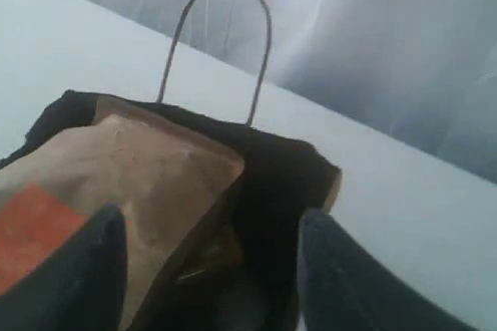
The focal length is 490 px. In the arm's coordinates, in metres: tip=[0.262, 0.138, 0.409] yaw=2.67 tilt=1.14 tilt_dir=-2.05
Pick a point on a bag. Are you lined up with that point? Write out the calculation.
Bag: pixel (293, 185)
Spot straight below the gripper: below the image
Offset right in the image ≈ 0.067 m
Offset up in the image ≈ 0.151 m
Image right, in the arm's axes = (cos(yaw), sin(yaw)) = (cos(2.67), sin(2.67)) = (-0.891, 0.454)
Image up, in the arm's axes = (-sin(yaw), cos(yaw)) = (-0.454, -0.891)
Move = offset right × image right + offset up × image up = 0.067 × (-0.891, 0.454) + 0.151 × (-0.454, -0.891) = (-0.128, -0.104) m
New position = tip + move = (0.262, 0.138) + (-0.128, -0.104) = (0.134, 0.034) m
Length of the move = √((-0.128)² + (-0.104)²) = 0.165 m
Lined up (within 0.02 m)? 0.165 ≥ 0.02, so no
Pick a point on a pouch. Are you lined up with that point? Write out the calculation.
Pouch: pixel (92, 193)
Spot straight below the gripper: below the image
Offset right in the image ≈ -0.063 m
Offset up in the image ≈ 0.108 m
Image right, in the arm's axes = (cos(yaw), sin(yaw)) = (cos(2.67), sin(2.67)) = (-0.891, 0.454)
Image up, in the arm's axes = (-sin(yaw), cos(yaw)) = (-0.454, -0.891)
Move = offset right × image right + offset up × image up = -0.063 × (-0.891, 0.454) + 0.108 × (-0.454, -0.891) = (0.007, -0.125) m
New position = tip + move = (0.262, 0.138) + (0.007, -0.125) = (0.269, 0.013) m
Length of the move = √(0.007² + (-0.125)²) = 0.125 m
Lined up (within 0.02 m)? 0.125 ≥ 0.02, so no
